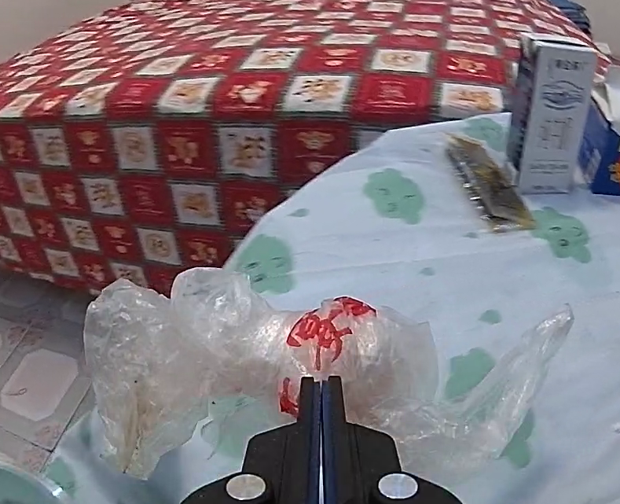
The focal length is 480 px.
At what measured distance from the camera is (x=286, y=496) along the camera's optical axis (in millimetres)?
79

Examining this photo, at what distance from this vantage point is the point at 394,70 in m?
0.617

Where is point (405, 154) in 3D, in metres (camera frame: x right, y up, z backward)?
(0.083, 0.086, -0.416)

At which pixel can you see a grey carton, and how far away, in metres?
(550,125), 0.340 metres

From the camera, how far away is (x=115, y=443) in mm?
134

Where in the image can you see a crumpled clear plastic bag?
(240, 362)

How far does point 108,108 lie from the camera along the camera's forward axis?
0.683m

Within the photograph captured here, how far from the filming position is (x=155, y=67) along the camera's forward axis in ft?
2.438

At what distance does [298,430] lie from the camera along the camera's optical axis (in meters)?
0.099

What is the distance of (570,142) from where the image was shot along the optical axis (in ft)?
1.142

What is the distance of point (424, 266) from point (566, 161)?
0.170m

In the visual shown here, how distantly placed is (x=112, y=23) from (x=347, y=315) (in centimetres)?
149.8

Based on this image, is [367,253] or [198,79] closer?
[367,253]

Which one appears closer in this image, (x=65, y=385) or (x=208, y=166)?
(x=208, y=166)

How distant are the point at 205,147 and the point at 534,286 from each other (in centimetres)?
51.0

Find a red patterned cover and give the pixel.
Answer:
(240, 109)

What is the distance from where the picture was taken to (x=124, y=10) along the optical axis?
1.495 metres

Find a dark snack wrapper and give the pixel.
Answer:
[487, 184]

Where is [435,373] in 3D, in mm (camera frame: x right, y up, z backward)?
(42, -40, -153)

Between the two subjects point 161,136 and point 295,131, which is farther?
point 161,136

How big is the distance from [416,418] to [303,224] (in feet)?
0.714
